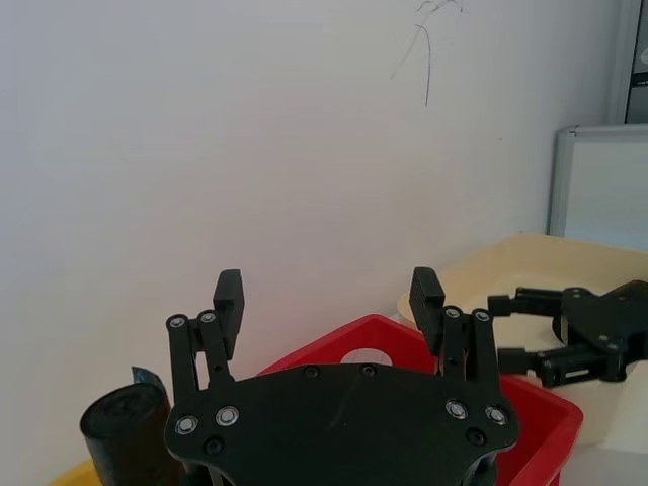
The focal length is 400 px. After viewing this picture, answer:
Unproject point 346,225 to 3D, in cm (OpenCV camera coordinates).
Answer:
(3.0, -3.0, 54.8)

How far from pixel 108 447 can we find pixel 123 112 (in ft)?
0.902

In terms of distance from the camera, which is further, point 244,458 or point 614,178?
point 614,178

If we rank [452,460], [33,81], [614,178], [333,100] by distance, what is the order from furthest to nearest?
[614,178]
[333,100]
[33,81]
[452,460]

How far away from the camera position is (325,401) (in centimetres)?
10.3

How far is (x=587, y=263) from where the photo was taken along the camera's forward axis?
1.986 ft

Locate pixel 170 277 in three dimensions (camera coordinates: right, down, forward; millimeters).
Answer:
(-159, 31, 411)

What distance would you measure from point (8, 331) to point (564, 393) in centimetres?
47.9

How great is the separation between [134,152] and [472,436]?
37.0 centimetres

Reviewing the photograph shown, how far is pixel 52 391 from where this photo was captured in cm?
36.6

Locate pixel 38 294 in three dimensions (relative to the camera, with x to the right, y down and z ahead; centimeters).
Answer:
(-24.9, 4.1, 34.4)

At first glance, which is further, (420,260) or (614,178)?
(614,178)

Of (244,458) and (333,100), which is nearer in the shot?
(244,458)

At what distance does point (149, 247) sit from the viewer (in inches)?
15.46

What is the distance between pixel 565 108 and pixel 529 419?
772 millimetres

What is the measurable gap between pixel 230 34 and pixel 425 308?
1.197 ft

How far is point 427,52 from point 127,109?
0.427m

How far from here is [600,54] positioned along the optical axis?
0.910 m

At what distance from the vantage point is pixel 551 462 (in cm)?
27.9

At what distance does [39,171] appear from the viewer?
32.6cm

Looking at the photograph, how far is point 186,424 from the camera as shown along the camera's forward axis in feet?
0.323

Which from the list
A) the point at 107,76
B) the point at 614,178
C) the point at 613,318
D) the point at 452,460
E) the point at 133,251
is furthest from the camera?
the point at 614,178

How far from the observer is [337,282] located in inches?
21.96
